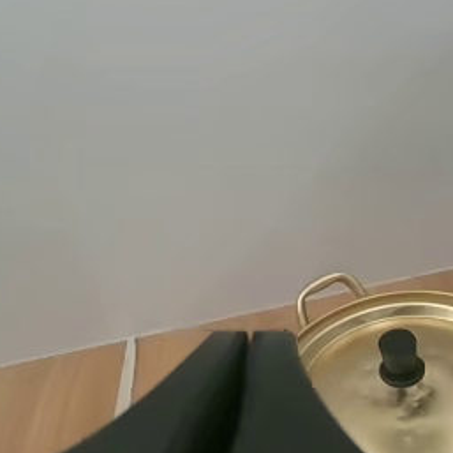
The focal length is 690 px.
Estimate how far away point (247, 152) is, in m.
0.553
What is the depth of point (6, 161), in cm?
53.0
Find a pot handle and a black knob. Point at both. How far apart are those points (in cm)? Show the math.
Pot handle: at (330, 279), depth ≈ 49.3 cm
Black knob: at (401, 367), depth ≈ 40.2 cm
Offset in the image plane ≈ 5.7 cm
Depth offset = 49.3 - 40.2 = 9.1 cm
Straight-line distance = √(offset in the image plane² + depth offset²) = √(5.7² + 9.1²) = 10.7 cm
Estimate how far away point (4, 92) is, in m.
0.504
